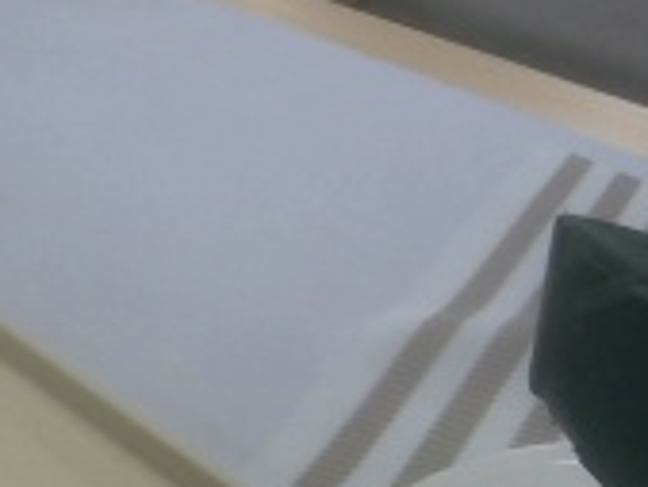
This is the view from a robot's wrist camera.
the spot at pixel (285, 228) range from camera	0.35 m.
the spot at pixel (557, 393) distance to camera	0.10 m.
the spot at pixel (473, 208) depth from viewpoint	0.39 m.
